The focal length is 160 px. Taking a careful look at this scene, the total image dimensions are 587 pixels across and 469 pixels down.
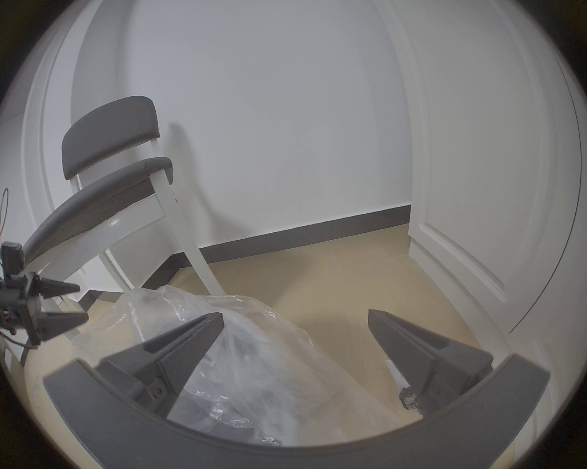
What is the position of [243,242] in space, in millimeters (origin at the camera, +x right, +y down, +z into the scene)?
(-222, 33, 683)

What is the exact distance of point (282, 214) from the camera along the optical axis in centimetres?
63.4

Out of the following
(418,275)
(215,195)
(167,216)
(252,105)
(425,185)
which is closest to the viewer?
(167,216)

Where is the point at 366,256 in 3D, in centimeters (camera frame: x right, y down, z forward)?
(26.3, 7.6, 54.0)

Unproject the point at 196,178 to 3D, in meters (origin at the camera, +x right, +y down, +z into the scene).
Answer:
(-0.391, -0.226, 0.552)

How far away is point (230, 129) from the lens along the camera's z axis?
478mm

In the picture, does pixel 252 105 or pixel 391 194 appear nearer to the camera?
pixel 252 105

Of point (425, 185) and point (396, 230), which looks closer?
point (425, 185)

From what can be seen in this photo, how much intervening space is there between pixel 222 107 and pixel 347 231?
2.276 feet

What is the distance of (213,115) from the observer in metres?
0.449

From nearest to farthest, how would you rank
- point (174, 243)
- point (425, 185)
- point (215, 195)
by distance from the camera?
point (425, 185) → point (215, 195) → point (174, 243)

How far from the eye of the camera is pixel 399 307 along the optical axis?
1.097ft

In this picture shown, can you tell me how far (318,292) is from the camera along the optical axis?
0.454 m

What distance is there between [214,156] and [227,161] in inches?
2.23

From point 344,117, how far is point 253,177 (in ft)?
1.305

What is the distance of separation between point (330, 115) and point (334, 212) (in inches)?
14.56

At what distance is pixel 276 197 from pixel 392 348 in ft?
1.927

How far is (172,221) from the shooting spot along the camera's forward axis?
0.713 ft

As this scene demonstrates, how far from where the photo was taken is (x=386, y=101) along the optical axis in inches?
16.84

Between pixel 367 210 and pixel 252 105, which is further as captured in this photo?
pixel 367 210

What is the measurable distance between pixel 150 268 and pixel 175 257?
158mm

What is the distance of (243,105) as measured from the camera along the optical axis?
442mm

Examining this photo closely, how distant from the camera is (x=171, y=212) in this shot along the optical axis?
8.38 inches
